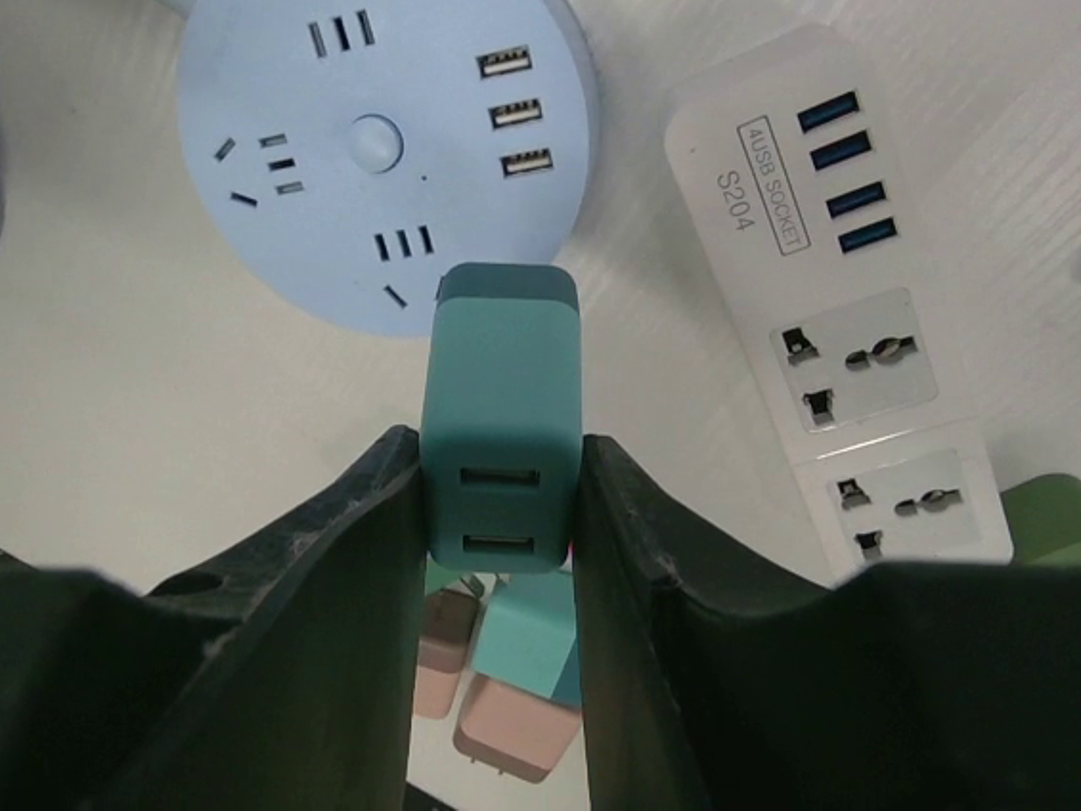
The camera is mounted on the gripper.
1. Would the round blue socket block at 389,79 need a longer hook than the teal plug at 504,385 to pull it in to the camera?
yes
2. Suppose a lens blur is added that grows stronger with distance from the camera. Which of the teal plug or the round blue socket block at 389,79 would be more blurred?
the round blue socket block
